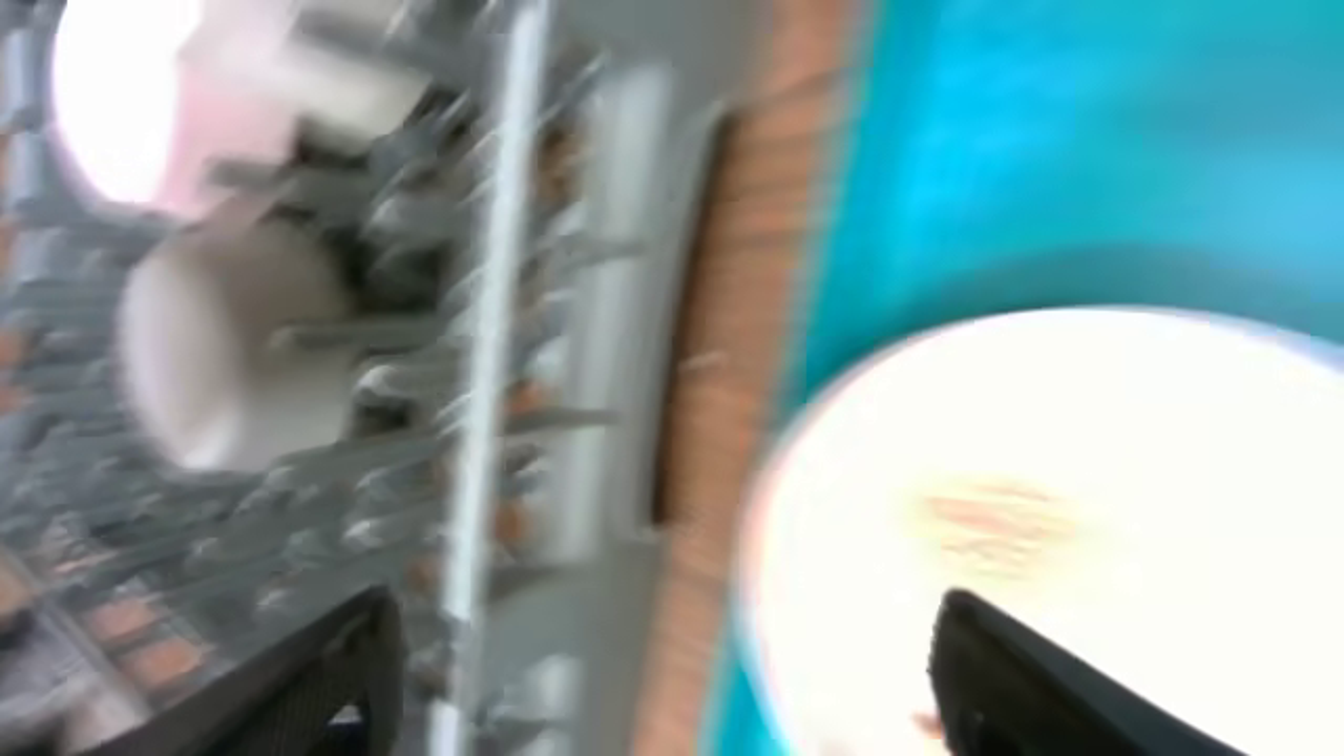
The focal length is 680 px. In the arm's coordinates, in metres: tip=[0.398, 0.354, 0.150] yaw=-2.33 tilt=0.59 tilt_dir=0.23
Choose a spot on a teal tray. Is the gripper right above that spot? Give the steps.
Teal tray: at (1095, 143)
Where the gripper would land: (881, 440)
Offset right in the image ≈ 0.052 m
Offset up in the image ≈ 0.088 m
Image right, in the arm's axes = (cos(yaw), sin(yaw)) = (cos(-2.33), sin(-2.33)) = (-0.688, -0.725)
Image up, in the arm's axes = (-sin(yaw), cos(yaw)) = (0.725, -0.688)
Move = offset right * image right + offset up * image up = 0.052 * (-0.688, -0.725) + 0.088 * (0.725, -0.688) = (0.028, -0.098) m
New position = tip + move = (0.398, 0.354) + (0.028, -0.098) = (0.426, 0.256) m
Distance to move = sqrt(0.028^2 + (-0.098)^2) = 0.102 m
Lined up (within 0.02 m)? 0.102 >= 0.02, so no
